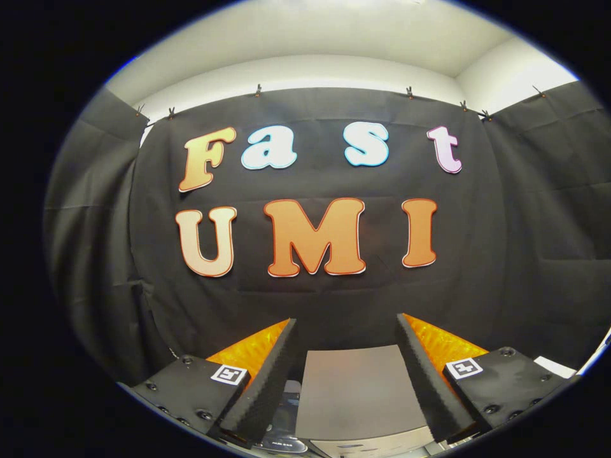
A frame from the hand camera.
**What's the distance to pixel (x=312, y=150) from the camera position in millimetres? No need to be exact.**
~738 mm

**how far is pixel (x=312, y=150) from pixel (x=283, y=216) in real life
(in millimetres) No need to be exact.**
~310 mm

**Say the depth of pixel (x=389, y=203). (in millimetres) No need to be exact.**
~703 mm

**camera to pixel (x=360, y=90) distance pls
(in millimetres) No need to be exact.**
~733 mm

**what is distance of pixel (x=410, y=314) to the camera
(in millimetres) No need to be exact.**
~681 mm

**Pixel (x=349, y=198) from pixel (x=389, y=203), distance in millimetres? No need to be exact.**
~154 mm

**I'd like the distance from the camera to pixel (x=283, y=216). (in millimetres) No need to be exact.**
~732 mm

